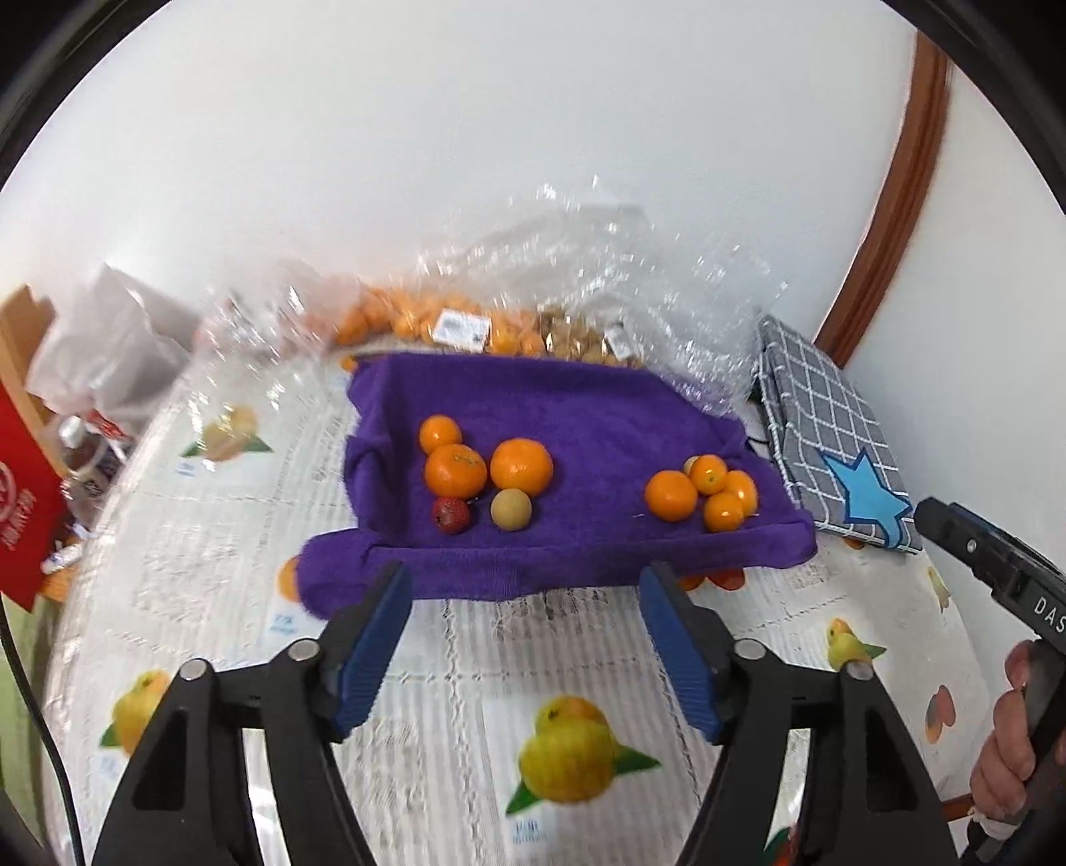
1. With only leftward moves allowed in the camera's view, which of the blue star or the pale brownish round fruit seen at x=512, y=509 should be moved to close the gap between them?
the blue star
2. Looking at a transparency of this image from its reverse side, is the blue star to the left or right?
left
